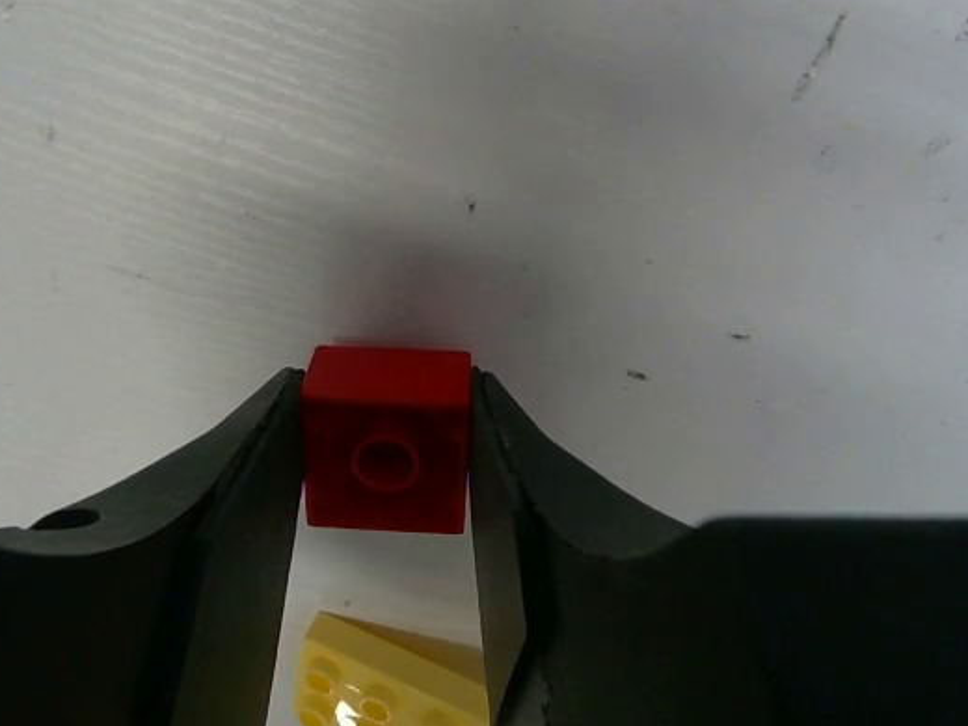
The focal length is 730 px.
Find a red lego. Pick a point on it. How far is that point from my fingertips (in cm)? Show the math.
Where the fingertips would meet: at (388, 386), depth ≈ 14.9 cm
Red lego: at (388, 410), depth ≈ 13.2 cm
Ahead = object depth - fingertip depth = 13.2 - 14.9 = -1.7 cm
Right of the fingertips ≈ 0.1 cm
Down from the fingertips ≈ 0.2 cm
Straight-line distance = √(ahead² + right² + down²) = √((-1.7)² + 0.1² + 0.2²) = 1.7 cm
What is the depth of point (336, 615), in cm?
19.5
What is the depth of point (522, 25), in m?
0.125
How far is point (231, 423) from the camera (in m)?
0.112
